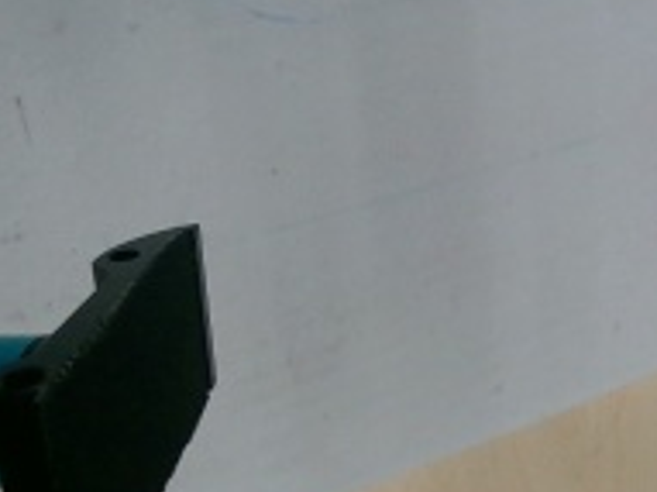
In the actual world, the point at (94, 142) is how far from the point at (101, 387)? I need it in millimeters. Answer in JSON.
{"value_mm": 200}
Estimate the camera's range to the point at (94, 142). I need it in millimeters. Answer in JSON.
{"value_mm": 262}
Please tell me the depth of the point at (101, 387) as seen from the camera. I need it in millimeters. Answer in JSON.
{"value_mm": 76}
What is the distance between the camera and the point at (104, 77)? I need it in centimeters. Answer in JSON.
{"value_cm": 25.7}
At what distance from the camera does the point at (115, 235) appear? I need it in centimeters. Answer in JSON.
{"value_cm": 27.3}
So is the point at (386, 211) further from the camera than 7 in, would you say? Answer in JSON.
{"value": true}
